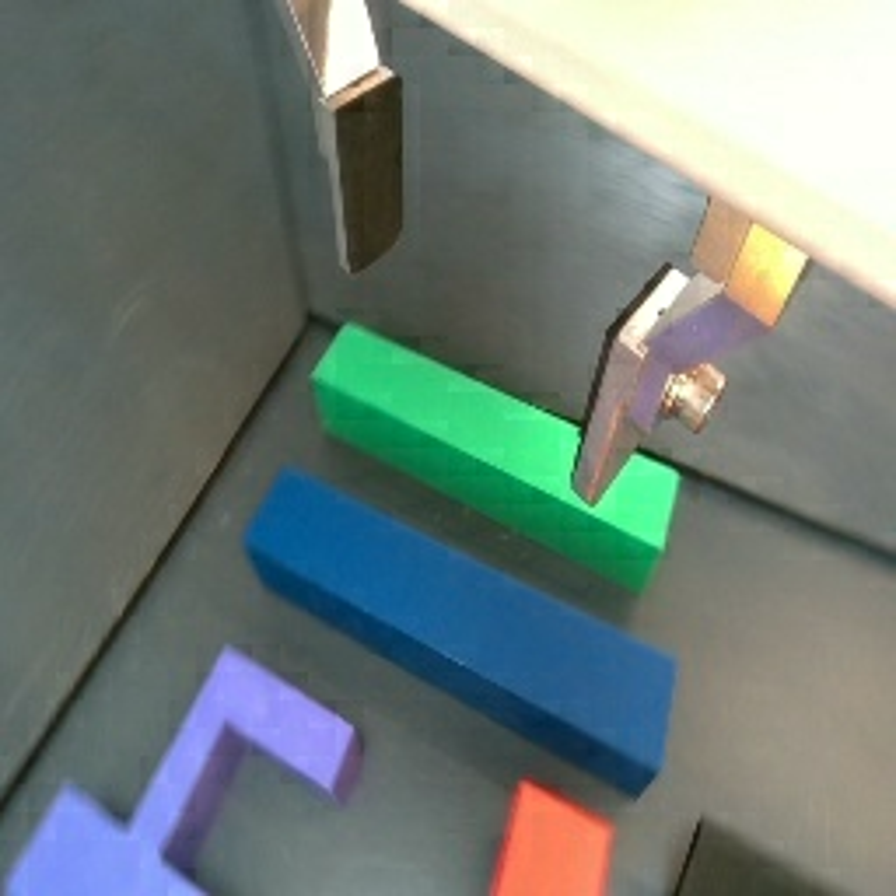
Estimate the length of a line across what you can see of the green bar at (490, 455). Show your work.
Actual span ≈ 19.8 cm
Endpoints: (313, 375), (667, 536)
Span in pixels = √((667 - 313)² + (536 - 375)²) = 389 px
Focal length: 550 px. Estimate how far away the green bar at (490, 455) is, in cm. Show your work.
Depth = focal length · actual span / span in pixels = 550 · 19.8 / 389 = 28.0 cm
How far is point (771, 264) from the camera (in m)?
0.09
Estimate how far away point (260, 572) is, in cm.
28.0
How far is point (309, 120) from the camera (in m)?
0.37
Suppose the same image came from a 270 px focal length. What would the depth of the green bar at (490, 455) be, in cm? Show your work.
Depth = focal length · actual span / span in pixels = 270 · 19.8 / 389 = 13.7 cm
